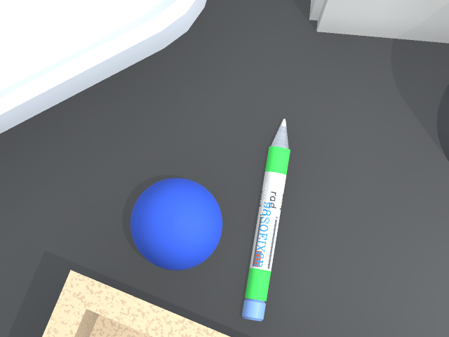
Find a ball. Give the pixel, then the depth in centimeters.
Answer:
(176, 224), 60.4 centimeters

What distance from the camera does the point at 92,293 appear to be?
0.56 metres

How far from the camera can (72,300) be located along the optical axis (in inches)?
22.07

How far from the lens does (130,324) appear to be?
0.56 m

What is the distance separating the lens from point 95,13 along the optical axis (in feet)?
2.12

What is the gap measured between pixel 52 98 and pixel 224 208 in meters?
0.09

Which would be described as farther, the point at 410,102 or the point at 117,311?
the point at 410,102

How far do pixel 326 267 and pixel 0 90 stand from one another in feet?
0.51

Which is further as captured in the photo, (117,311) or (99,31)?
(99,31)

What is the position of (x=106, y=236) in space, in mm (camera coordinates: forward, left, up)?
(641, 50, -28)

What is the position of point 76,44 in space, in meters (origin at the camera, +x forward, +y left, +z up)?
(0.646, 0.063, 0.052)

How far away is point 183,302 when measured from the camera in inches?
25.12

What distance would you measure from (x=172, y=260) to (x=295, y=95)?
93mm

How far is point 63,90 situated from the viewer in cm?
62.6

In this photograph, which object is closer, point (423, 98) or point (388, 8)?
point (388, 8)

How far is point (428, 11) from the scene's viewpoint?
1.950 feet

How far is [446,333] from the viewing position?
638mm

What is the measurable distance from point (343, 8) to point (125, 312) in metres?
0.15
